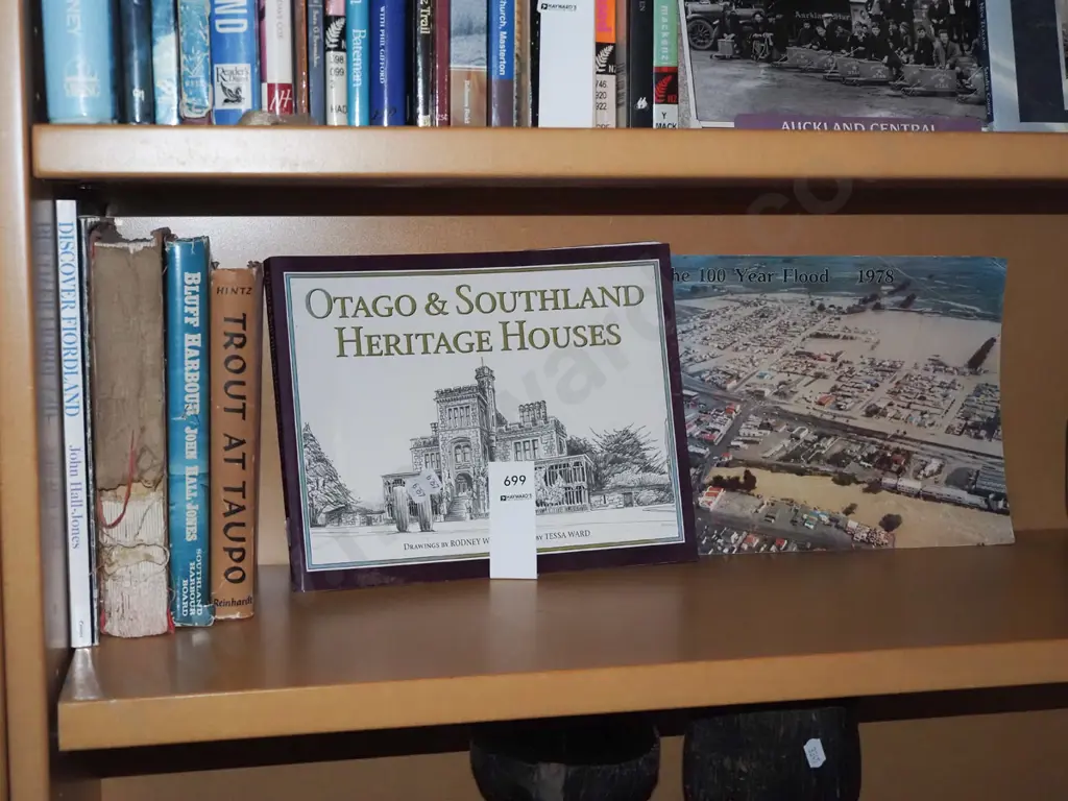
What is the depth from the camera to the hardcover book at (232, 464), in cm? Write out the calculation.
Opposite edges: (236, 266), (234, 620)
Actual size across the line of sight ≈ 24.4 cm
Size in the image = √((236 − 234)² + (620 − 266)²) = 354 px
Focal length ≈ 1480 px
Distance from the camera = focal length × actual size ÷ size in the image = 1480 × 24.4 ÷ 354 = 102.0 cm
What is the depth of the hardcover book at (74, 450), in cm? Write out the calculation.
Opposite edges: (68, 200), (85, 648)
Actual size across the line of sight ≈ 29.7 cm
Size in the image = √((85 − 68)² + (648 − 200)²) = 448 px
Distance from the camera = focal length × actual size ÷ size in the image = 1480 × 29.7 ÷ 448 = 98.1 cm
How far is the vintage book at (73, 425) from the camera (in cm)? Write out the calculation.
Opposite edges: (67, 200), (84, 648)
Actual size across the line of sight ≈ 29.6 cm
Size in the image = √((84 − 67)² + (648 − 200)²) = 448 px
Distance from the camera = focal length × actual size ÷ size in the image = 1480 × 29.6 ÷ 448 = 97.8 cm
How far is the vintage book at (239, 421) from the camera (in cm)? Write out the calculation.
Opposite edges: (237, 268), (234, 618)
Actual size across the line of sight ≈ 24.1 cm
Size in the image = √((237 − 234)² + (618 − 268)²) = 350 px
Distance from the camera = focal length × actual size ÷ size in the image = 1480 × 24.1 ÷ 350 = 101.9 cm
